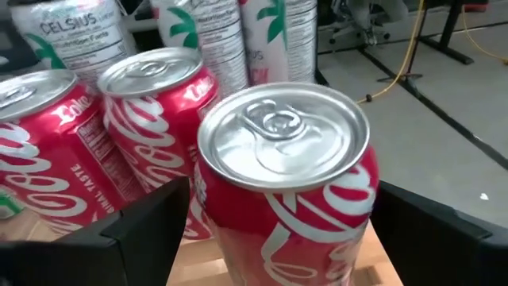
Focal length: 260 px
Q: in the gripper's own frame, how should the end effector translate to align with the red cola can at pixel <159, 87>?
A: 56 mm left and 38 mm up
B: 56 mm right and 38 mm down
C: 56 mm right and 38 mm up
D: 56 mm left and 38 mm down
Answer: A
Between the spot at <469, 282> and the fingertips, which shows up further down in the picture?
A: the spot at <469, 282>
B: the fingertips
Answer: A
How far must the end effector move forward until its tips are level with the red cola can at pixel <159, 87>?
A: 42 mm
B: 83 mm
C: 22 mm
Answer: C
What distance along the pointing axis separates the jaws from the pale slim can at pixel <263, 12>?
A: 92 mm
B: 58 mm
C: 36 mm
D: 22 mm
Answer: A
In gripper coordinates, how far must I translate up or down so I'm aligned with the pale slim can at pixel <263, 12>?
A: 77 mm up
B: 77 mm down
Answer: A
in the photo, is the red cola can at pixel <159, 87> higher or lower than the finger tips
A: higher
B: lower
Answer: A
